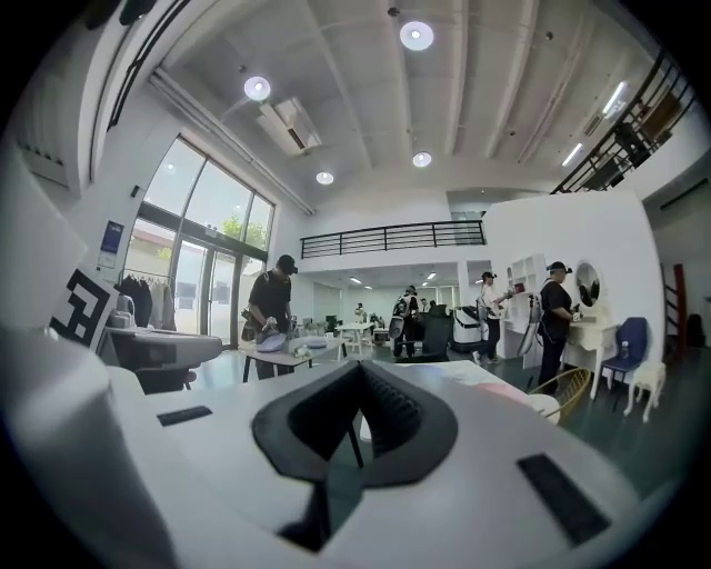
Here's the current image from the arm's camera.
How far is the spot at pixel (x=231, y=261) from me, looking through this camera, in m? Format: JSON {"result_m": 3.521}
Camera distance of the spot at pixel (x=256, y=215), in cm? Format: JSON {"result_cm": 423.6}
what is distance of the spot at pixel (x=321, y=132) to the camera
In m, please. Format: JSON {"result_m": 3.818}
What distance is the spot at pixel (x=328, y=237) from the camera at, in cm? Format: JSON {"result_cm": 563.1}
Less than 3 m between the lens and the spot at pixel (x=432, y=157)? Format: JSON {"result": false}
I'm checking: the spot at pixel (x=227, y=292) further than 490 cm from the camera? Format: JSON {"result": false}
